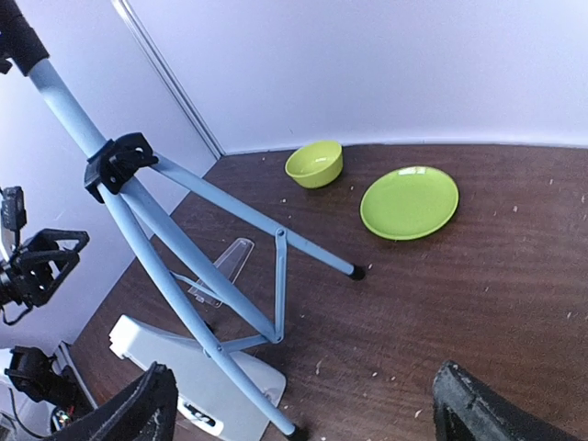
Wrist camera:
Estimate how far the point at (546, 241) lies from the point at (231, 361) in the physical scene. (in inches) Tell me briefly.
roughly 15 in
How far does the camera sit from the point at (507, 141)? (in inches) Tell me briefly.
Around 18 in.
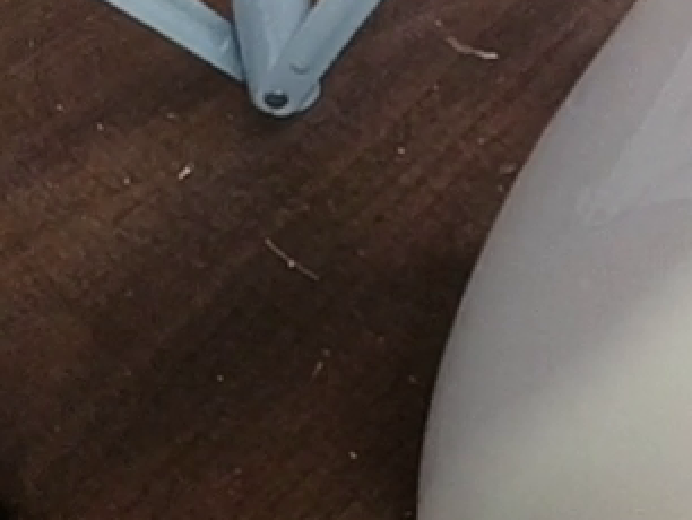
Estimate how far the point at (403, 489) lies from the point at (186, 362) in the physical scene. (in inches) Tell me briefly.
roughly 2 in
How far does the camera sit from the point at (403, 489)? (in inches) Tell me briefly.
Around 6 in.
